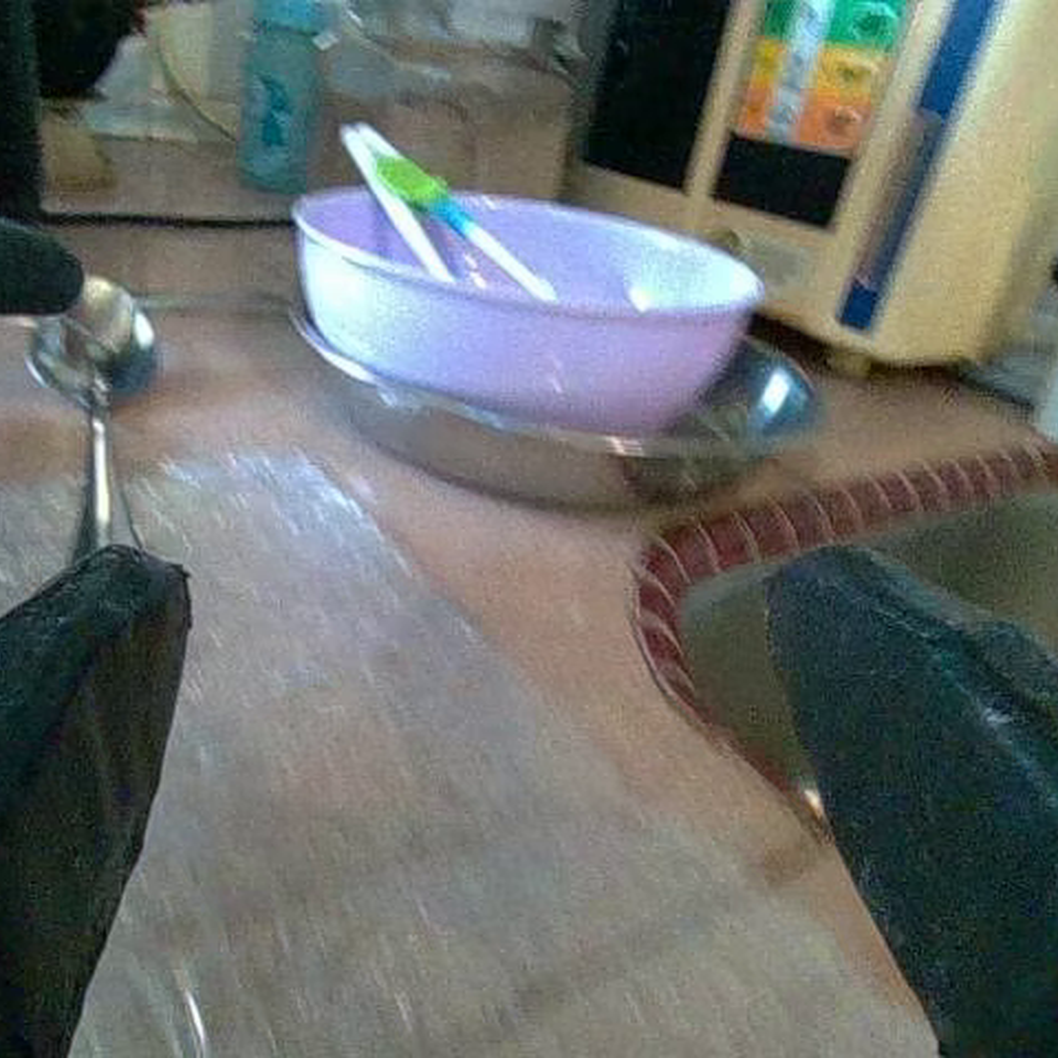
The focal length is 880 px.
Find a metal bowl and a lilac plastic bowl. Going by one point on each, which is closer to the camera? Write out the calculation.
Metal bowl: pixel (757, 413), depth ≈ 29.3 cm
Lilac plastic bowl: pixel (605, 263), depth ≈ 33.2 cm
Compare the depths: 29.3 < 33.2
Closer to the camera: metal bowl
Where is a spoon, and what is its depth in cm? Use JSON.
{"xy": [95, 351], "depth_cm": 28.1}
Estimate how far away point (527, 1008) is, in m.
0.122
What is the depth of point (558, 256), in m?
0.334
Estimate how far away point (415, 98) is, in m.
0.416
